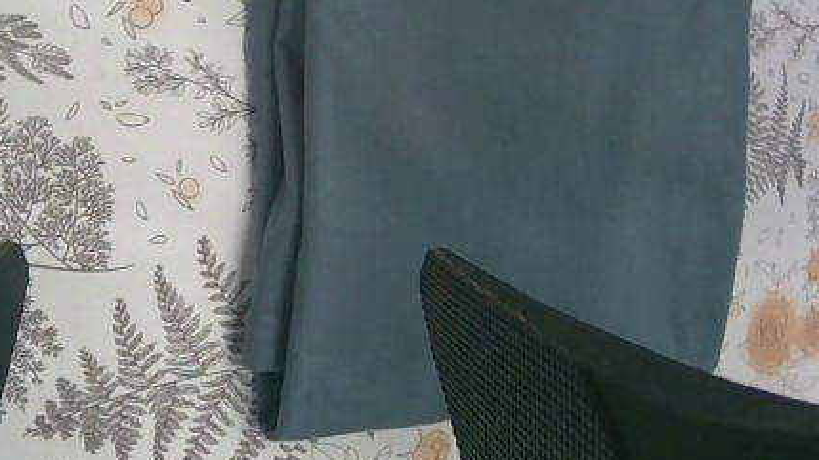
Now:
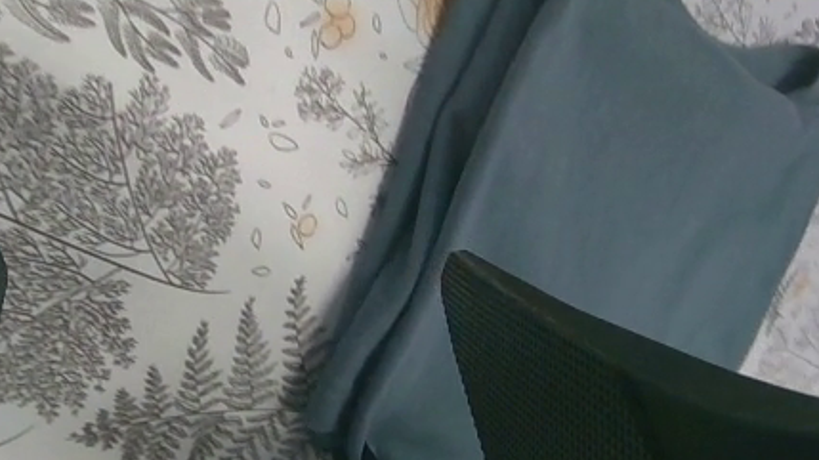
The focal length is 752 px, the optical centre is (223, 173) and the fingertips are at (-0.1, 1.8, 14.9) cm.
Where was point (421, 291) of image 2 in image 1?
[304, 211]
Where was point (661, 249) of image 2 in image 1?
[573, 117]
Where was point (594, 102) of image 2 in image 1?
out of view
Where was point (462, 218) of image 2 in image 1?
[318, 131]
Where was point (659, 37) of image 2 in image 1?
out of view
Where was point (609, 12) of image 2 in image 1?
out of view
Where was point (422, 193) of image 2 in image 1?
[281, 125]
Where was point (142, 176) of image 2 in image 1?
[7, 179]
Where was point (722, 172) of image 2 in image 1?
[606, 26]
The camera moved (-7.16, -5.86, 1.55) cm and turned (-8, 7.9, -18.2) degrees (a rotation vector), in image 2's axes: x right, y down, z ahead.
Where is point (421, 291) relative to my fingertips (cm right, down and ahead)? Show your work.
Same point in image 1: (304, 211)
Lens distortion: small
Without the rotation = (304, 211) rotated by (8, -7.9, 18.2) degrees = (202, 114)
Disparity in x = 202 - 421 = -219 px
Pixels from centre = 202 - 223 = -21 px
Depth = (focal length * move right - pixels from centre * move ahead) / disparity = (752 * (-7.16) - (-21) * 1.55) / (-219) = (-5384.32 - (-32.55)) / (-219) = -5351.77 / (-219) = 24.4 cm
Right of the camera = (x - centre x) * depth / focal length = (421 - 223) * 24.4 / 752 = 6.4 cm
Down from the camera = (y - centre y) * depth / focal length = (291 - 173) * 24.4 / 752 = 3.8 cm
Offset = (right, down, depth) - fingertips = (6.4, 3.8, 24.4) - (-0.1, 1.8, 14.9) = (6.5, 2.0, 9.5) cm
Would the fingertips close on that exact spot? no
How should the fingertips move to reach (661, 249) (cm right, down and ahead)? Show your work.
Same point in image 1: (573, 117)
Lens distortion: small
Without the rotation = (573, 117) rotated by (8, -7.9, 18.2) degrees = (474, 110)
Disparity in x = 474 - 661 = -187 px
Pixels from centre = 474 - 223 = 251 px
Depth = (focal length * move right - pixels from centre * move ahead) / disparity = (752 * (-7.16) - 251 * 1.55) / (-187) = (-5384.32 - 389.05) / (-187) = -5773.37 / (-187) = 30.9 cm
Right of the camera: about 18.2 cm
Down from the camera: about 3.2 cm
Offset = (right, down, depth) - fingertips = (18.2, 3.2, 30.9) - (-0.1, 1.8, 14.9) = (18.3, 1.4, 16.0) cm
Would the fingertips close on that exact spot? no
